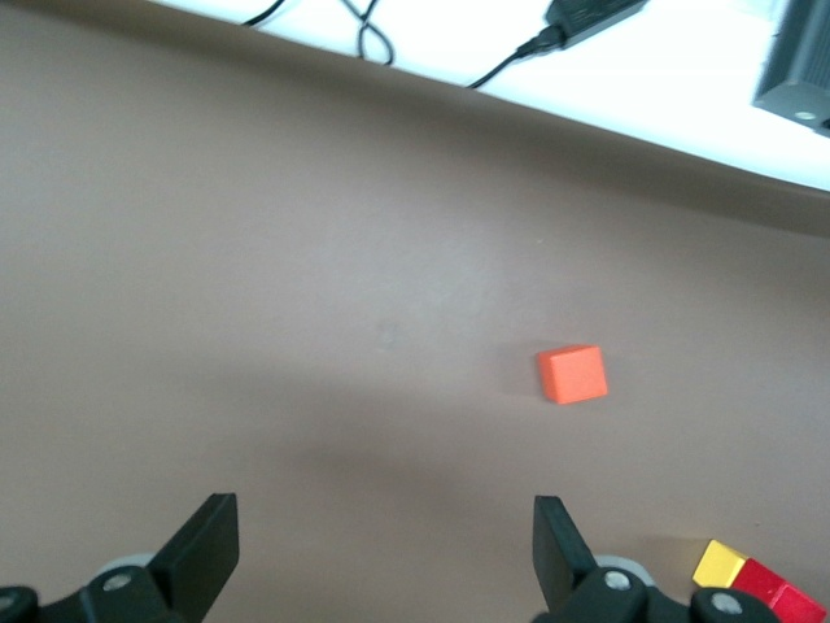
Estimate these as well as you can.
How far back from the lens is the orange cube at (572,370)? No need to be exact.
about 50 centimeters
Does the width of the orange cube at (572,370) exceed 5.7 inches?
no
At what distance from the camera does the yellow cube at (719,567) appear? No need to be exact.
about 53 centimeters
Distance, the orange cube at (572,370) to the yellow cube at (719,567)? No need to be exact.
about 27 centimeters
